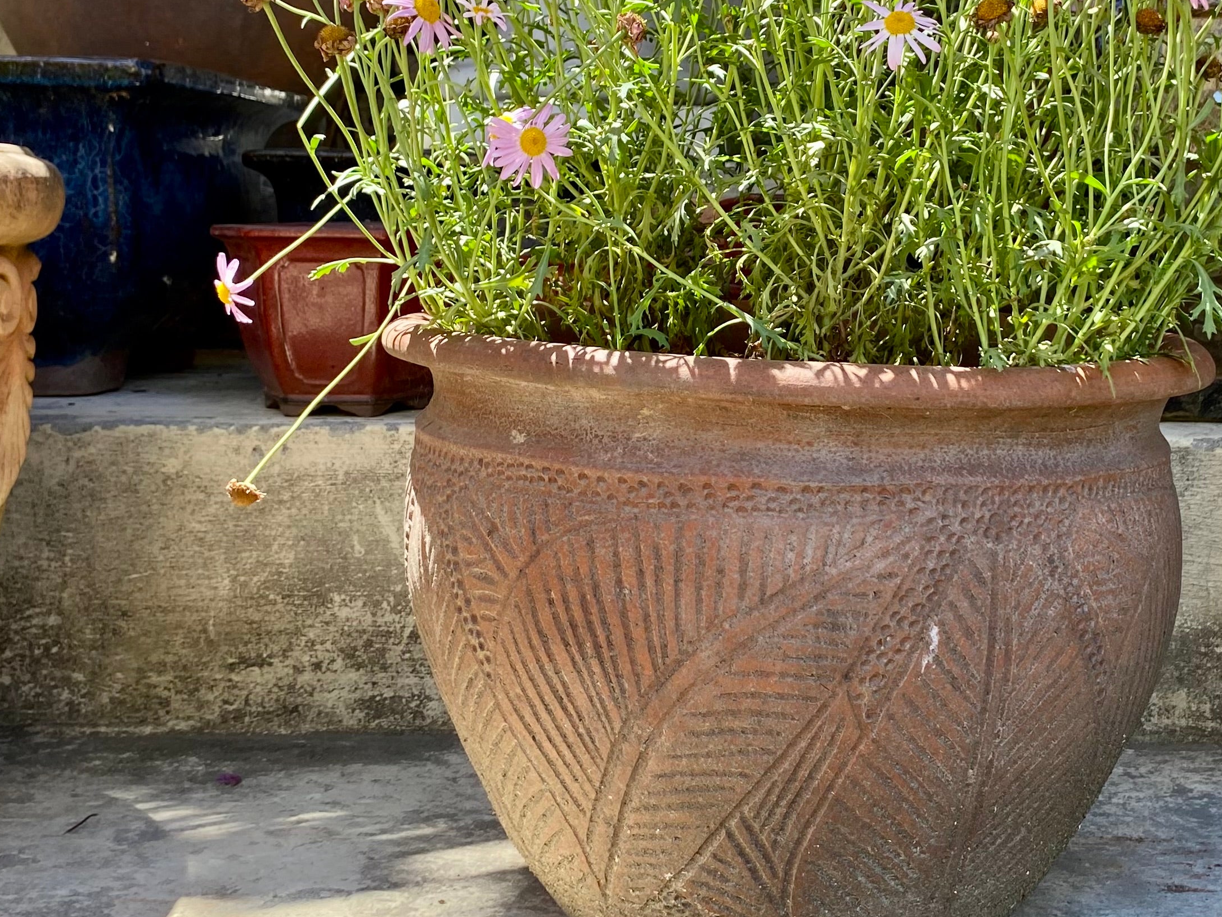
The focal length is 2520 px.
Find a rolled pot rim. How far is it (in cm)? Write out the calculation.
Pixel: (810, 374)
Endpoints: (383, 341), (1204, 387)
Span in the image = sqrt((1204 - 383)^2 + (387 - 341)^2) = 822 px
Actual span ≈ 42.6 cm
Distance from the camera = focal length * actual span / span in the image = 2520 * 42.6 / 822 = 130.6 cm
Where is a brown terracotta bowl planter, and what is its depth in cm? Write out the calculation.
Pixel: (792, 636)
Endpoints: (417, 610), (1154, 661)
Span in the image = sqrt((1154 - 417)^2 + (661 - 610)^2) = 739 px
Actual span ≈ 38.8 cm
Distance from the camera = focal length * actual span / span in the image = 2520 * 38.8 / 739 = 132.3 cm
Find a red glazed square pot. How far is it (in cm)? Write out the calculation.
Pixel: (320, 319)
Endpoints: (257, 226), (380, 414)
Span in the image = sqrt((380 - 257)^2 + (414 - 226)^2) = 225 px
Actual span ≈ 15.8 cm
Distance from the camera = focal length * actual span / span in the image = 2520 * 15.8 / 225 = 177.0 cm
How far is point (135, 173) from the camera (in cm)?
184.9
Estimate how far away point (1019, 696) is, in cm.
132.4
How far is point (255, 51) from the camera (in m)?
2.13
